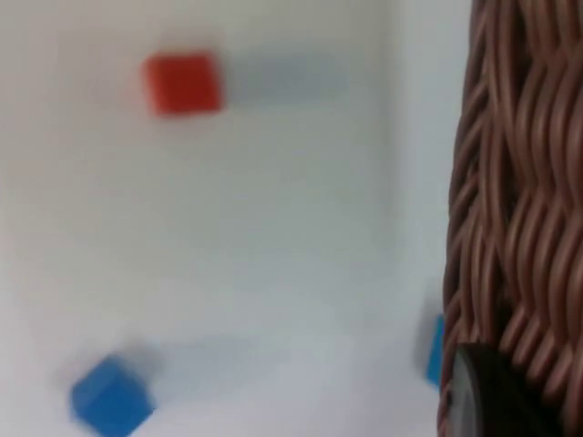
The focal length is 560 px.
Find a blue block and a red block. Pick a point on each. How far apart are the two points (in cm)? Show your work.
Blue block: at (434, 366), depth: about 38.0 cm
Red block: at (183, 82), depth: about 26.2 cm
Difference in the image plane: about 21.8 cm
Depth difference = 38.0 - 26.2 = 11.8 cm
Straight-line distance = sqrt(difference in the image plane^2 + depth difference^2) = sqrt(21.8^2 + 11.8^2) = 24.8 cm
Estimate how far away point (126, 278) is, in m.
0.297
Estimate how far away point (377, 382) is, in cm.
37.4
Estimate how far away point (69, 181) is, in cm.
27.8
